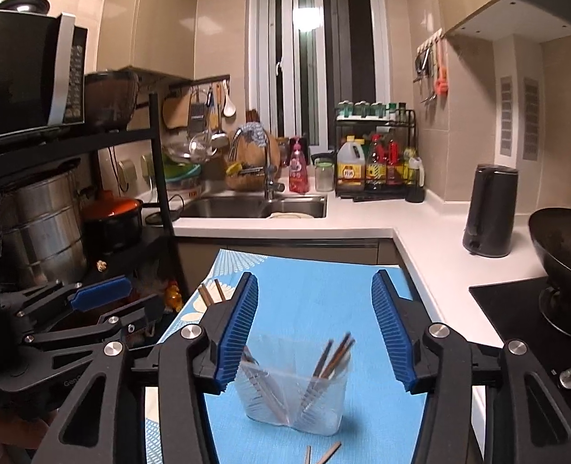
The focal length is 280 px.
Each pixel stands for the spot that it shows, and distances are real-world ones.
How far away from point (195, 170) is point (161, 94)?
531mm

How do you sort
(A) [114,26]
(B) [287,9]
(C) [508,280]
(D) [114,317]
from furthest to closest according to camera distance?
(B) [287,9] > (A) [114,26] > (C) [508,280] > (D) [114,317]

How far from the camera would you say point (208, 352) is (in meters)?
0.08

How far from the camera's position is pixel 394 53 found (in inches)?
45.11

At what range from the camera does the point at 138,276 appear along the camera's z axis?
0.98 m

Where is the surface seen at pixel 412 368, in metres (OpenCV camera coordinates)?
(0.036, 0.041, 0.068)

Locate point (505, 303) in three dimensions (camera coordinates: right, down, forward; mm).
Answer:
(446, 161, 427)

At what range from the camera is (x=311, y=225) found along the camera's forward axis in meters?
0.96

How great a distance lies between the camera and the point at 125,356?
6.9 centimetres

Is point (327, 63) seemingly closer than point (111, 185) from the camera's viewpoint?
No

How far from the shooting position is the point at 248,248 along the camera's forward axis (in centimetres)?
99.2

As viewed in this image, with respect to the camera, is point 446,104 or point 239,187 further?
point 239,187

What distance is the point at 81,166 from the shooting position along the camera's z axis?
877 millimetres

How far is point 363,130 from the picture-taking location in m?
1.25

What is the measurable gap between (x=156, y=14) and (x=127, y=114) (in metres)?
0.63

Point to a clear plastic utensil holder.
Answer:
(294, 384)

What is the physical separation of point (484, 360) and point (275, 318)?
21.22 inches

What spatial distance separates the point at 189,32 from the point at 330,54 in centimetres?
81.1
